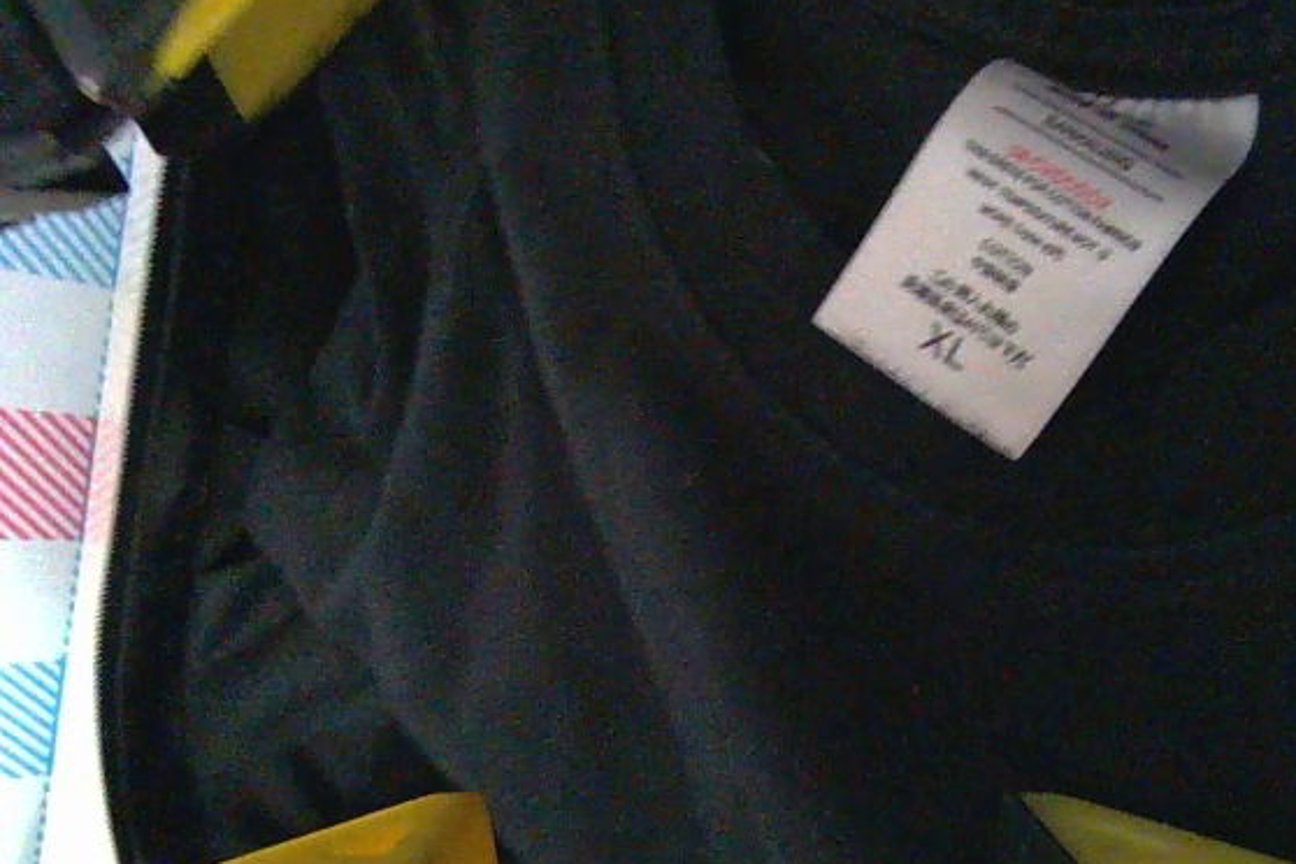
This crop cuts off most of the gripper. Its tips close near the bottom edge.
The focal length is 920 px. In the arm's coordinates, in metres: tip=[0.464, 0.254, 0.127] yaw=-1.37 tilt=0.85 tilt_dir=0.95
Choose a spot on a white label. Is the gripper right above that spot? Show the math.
White label: at (1102, 180)
Spot straight below the gripper: (875, 799)
Error right in the picture ≈ 0.032 m
Error up in the picture ≈ 0.070 m
Picture right, in the arm's axes = (cos(yaw), sin(yaw)) = (cos(-1.37), sin(-1.37)) = (0.199, -0.980)
Picture up, in the arm's axes = (-sin(yaw), cos(yaw)) = (0.980, 0.199)
Move = error right · picture right + error up · picture up = 0.032 · (0.199, -0.980) + 0.070 · (0.980, 0.199) = (0.075, -0.017) m
New position = tip + move = (0.464, 0.254) + (0.075, -0.017) = (0.539, 0.237) m
Distance to move = √(0.075² + (-0.017)²) = 0.077 m
Lined up (within 0.02 m)? 0.077 ≥ 0.02, so no
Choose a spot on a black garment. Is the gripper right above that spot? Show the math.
Black garment: at (739, 632)
Spot straight below the gripper: (875, 799)
Error right in the picture ≈ -0.016 m
Error up in the picture ≈ 0.021 m
Picture right, in the arm's axes = (cos(yaw), sin(yaw)) = (cos(-1.37), sin(-1.37)) = (0.199, -0.980)
Picture up, in the arm's axes = (-sin(yaw), cos(yaw)) = (0.980, 0.199)
Move = error right · picture right + error up · picture up = -0.016 · (0.199, -0.980) + 0.021 · (0.980, 0.199) = (0.017, 0.020) m
New position = tip + move = (0.464, 0.254) + (0.017, 0.020) = (0.481, 0.274) m
Distance to move = √(0.017² + 0.020²) = 0.026 m
Lined up (within 0.02 m)? 0.026 ≥ 0.02, so no
